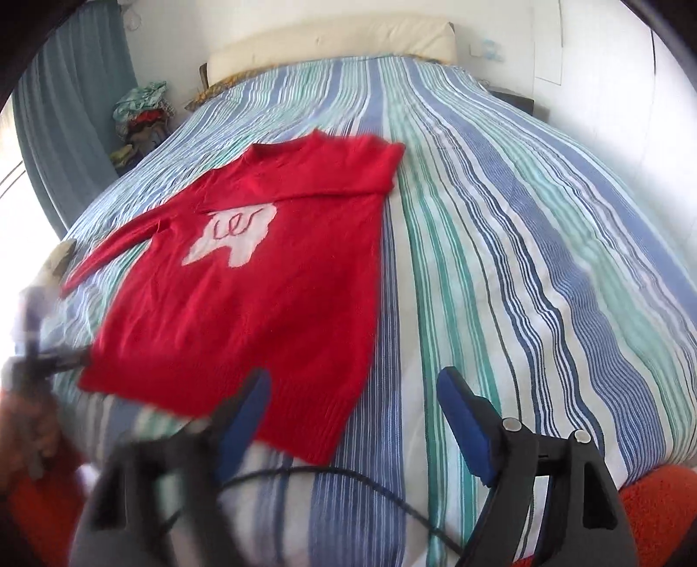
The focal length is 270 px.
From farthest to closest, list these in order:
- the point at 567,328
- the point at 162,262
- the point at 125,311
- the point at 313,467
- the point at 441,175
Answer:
the point at 441,175 > the point at 162,262 > the point at 125,311 > the point at 567,328 > the point at 313,467

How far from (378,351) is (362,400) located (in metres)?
0.038

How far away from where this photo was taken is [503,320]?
188mm

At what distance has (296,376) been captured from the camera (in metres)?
0.177

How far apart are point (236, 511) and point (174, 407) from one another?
0.312ft

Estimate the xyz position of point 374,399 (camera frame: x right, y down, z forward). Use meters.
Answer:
(0.015, 0.066, 0.165)

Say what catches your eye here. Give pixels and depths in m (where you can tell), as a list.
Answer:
- sweater (262, 314): 0.210 m
- cream headboard cushion (331, 44)
- black cable (328, 470)

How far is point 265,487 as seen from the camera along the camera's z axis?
0.132m

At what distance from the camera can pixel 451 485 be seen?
12.1 cm

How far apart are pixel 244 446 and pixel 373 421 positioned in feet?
0.323

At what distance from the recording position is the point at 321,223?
278 millimetres

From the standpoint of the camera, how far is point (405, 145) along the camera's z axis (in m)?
0.402

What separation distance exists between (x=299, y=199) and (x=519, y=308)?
0.271m

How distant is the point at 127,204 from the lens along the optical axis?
0.527 metres

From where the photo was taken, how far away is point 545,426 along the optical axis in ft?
0.404

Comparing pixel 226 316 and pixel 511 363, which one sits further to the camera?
pixel 226 316

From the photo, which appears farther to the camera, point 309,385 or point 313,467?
point 309,385

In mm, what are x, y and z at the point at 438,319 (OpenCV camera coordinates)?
(66, 17, 197)
